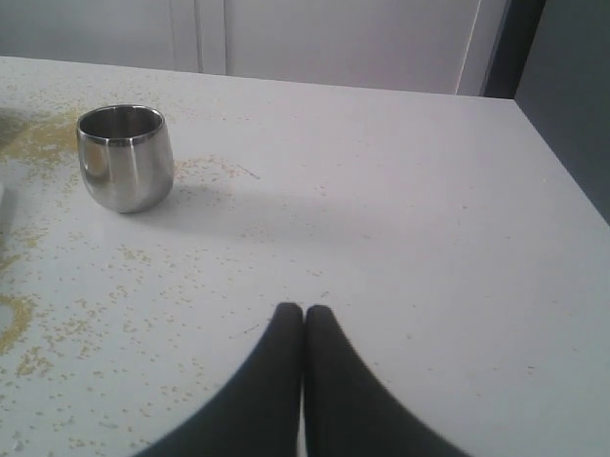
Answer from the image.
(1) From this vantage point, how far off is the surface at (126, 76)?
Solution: 69.8 cm
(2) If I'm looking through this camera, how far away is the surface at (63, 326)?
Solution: 33.3 cm
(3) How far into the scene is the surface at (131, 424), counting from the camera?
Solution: 28.1 cm
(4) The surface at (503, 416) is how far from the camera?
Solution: 29.3 cm
